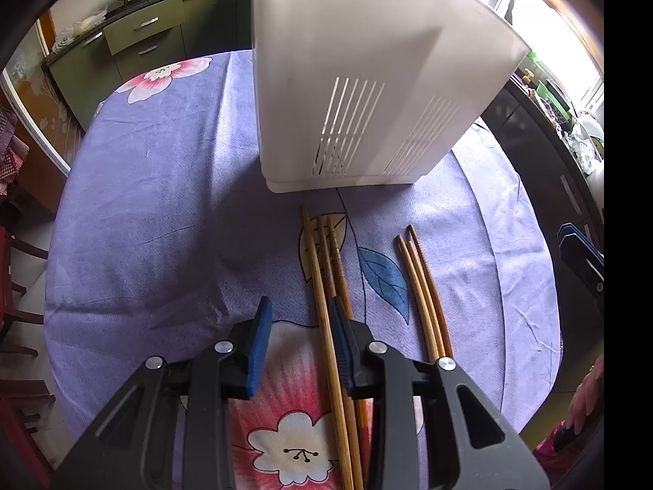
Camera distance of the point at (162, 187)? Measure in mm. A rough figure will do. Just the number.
156
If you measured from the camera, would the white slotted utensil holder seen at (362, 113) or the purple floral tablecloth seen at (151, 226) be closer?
white slotted utensil holder
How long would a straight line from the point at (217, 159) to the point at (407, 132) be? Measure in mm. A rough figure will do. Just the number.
139
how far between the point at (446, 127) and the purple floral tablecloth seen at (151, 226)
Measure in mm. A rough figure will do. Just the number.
210
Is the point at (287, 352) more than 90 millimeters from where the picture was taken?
yes
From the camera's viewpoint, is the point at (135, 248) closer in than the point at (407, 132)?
no
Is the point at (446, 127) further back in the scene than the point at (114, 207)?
no
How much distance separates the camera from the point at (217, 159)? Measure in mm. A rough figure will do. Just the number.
167
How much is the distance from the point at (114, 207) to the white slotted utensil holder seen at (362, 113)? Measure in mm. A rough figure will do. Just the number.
194
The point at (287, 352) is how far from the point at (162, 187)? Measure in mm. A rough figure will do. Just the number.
152
